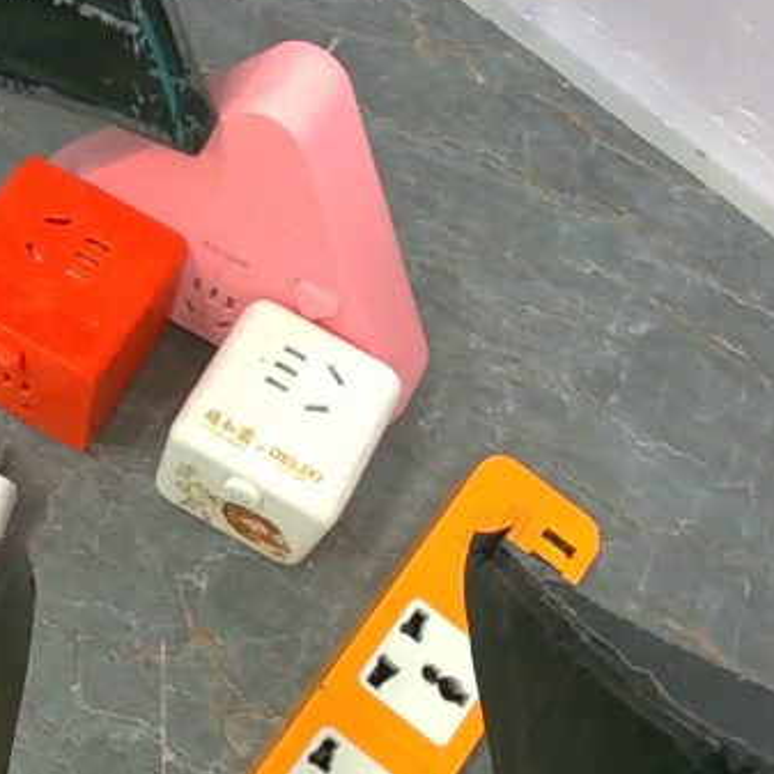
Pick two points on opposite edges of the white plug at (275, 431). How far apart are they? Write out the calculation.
True size ≈ 5.6 cm
Edge pixels: (196, 387), (358, 477)
Size in the image = √((358 - 196)² + (477 - 387)²) = 185 px
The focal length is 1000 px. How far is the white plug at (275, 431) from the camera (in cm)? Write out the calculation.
Distance from the camera = focal length · true size / size in the image = 1000 · 5.6 / 185 = 30.3 cm
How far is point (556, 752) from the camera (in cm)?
10.4
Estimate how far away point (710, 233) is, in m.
0.425
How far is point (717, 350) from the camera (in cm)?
40.5
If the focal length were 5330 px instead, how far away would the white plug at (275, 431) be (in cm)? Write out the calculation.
Distance from the camera = focal length · true size / size in the image = 5330 · 5.6 / 185 = 161.3 cm
